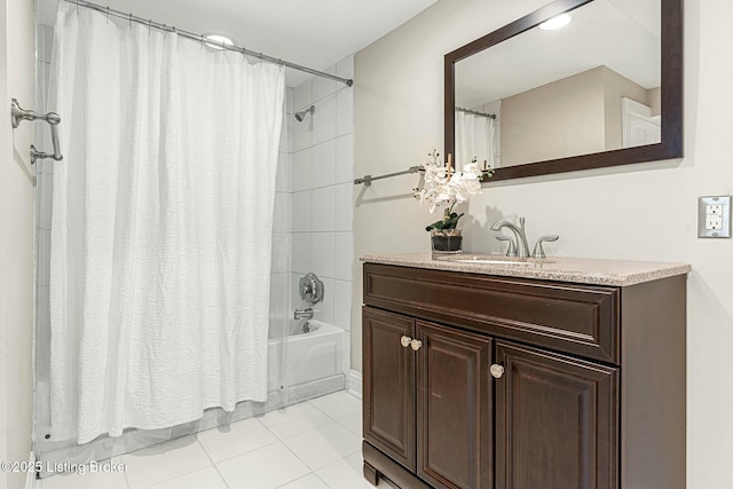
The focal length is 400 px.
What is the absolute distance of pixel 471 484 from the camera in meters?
1.31

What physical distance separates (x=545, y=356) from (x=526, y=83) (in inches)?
46.0

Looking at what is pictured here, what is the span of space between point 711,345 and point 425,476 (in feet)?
3.40

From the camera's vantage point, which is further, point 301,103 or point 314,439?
point 301,103

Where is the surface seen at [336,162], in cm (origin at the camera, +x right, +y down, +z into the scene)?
(-22, -59, 286)

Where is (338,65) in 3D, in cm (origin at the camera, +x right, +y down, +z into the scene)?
(-20, -128, 286)

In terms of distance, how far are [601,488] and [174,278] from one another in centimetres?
186

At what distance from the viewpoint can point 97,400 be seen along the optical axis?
5.86ft

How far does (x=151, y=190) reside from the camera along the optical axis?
6.28 ft

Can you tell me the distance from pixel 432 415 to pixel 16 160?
1.63m

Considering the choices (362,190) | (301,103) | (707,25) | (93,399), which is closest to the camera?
(707,25)

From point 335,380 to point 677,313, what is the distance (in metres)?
2.03

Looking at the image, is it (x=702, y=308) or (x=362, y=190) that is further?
(x=362, y=190)

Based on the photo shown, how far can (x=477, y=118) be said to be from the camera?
6.20 ft

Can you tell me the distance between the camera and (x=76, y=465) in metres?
1.80

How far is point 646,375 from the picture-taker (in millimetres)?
1073

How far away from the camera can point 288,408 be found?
2.46 metres

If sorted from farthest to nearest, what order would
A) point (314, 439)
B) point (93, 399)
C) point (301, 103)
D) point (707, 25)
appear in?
1. point (301, 103)
2. point (314, 439)
3. point (93, 399)
4. point (707, 25)

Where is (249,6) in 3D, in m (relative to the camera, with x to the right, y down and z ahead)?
(-0.63, -1.27, 2.13)

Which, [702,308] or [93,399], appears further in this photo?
[93,399]

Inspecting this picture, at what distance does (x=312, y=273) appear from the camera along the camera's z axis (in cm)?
307

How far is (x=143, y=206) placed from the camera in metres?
1.89

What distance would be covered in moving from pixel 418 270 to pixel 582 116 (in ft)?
2.80
